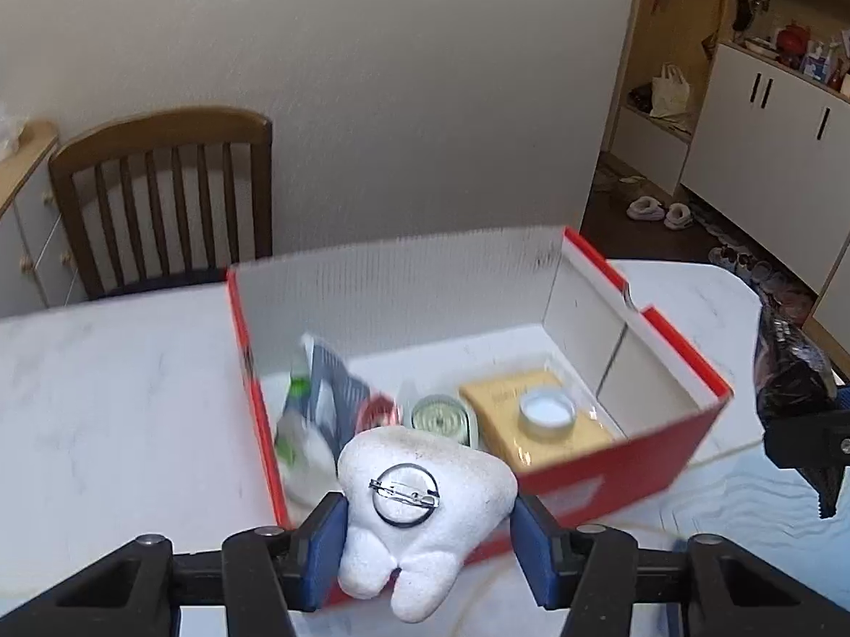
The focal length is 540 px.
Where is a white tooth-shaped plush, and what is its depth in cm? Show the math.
Pixel: (477, 486)
Endpoints: (371, 597), (446, 439)
Span in the image = √((446 - 371)² + (597 - 439)²) = 175 px
Actual span ≈ 4.9 cm
Depth = focal length × actual span / span in the image = 540 × 4.9 / 175 = 15.1 cm
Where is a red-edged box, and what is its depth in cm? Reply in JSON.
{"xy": [456, 306], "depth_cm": 45.9}
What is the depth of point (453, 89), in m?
1.084
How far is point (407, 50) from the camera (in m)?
0.989
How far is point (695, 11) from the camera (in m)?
2.181
